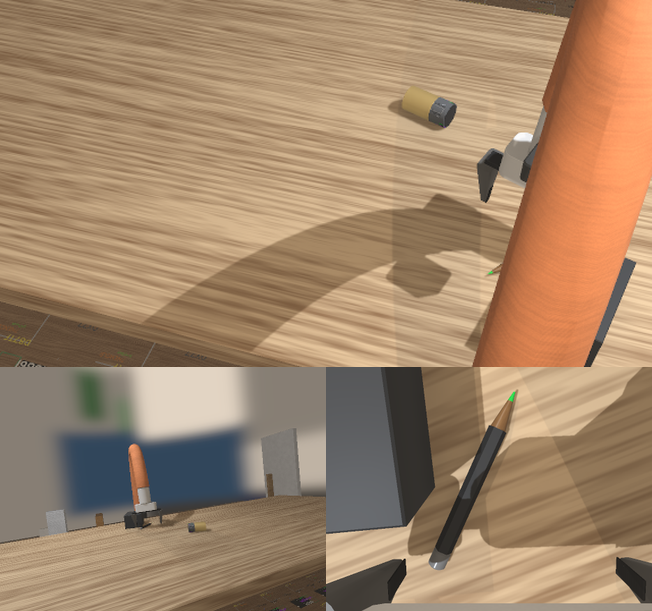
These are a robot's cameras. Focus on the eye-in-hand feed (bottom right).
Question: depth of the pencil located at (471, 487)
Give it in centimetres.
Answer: approximately 12.6 cm

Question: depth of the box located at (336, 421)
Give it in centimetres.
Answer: approximately 6.8 cm

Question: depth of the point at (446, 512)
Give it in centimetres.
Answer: approximately 13.6 cm

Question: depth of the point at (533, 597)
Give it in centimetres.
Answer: approximately 14.9 cm

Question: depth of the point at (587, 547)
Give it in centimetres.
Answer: approximately 14.5 cm

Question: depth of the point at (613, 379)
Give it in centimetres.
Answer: approximately 12.8 cm

